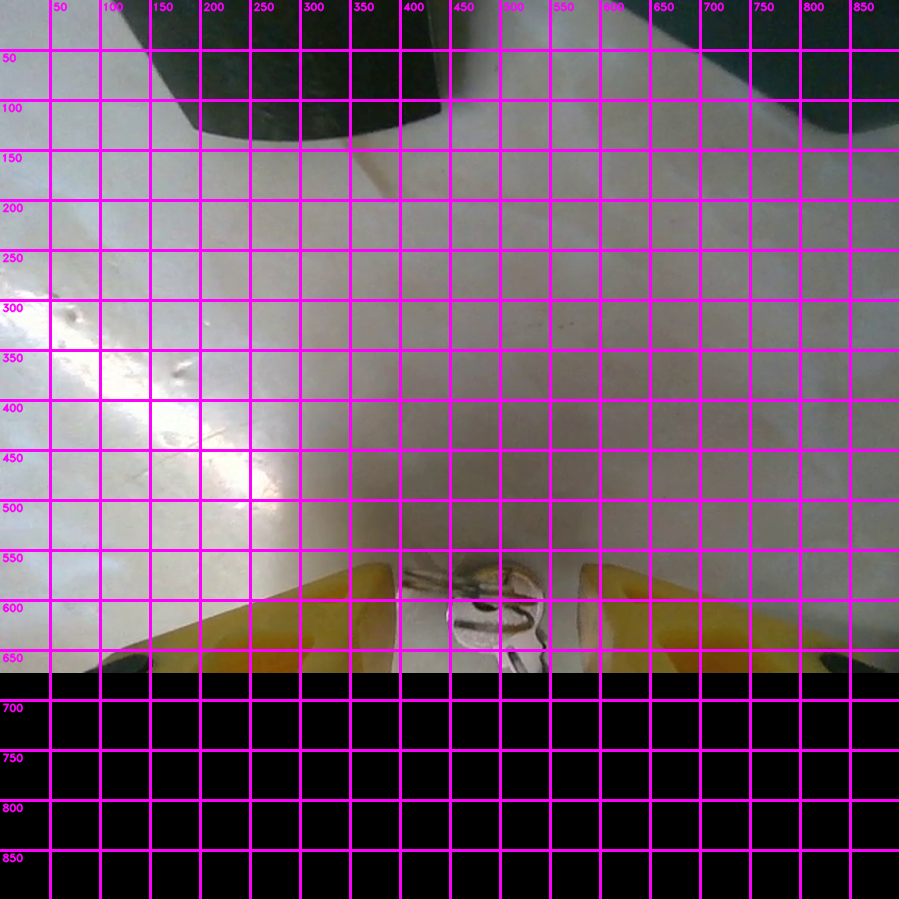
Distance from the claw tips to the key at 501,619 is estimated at 1 centimetre.
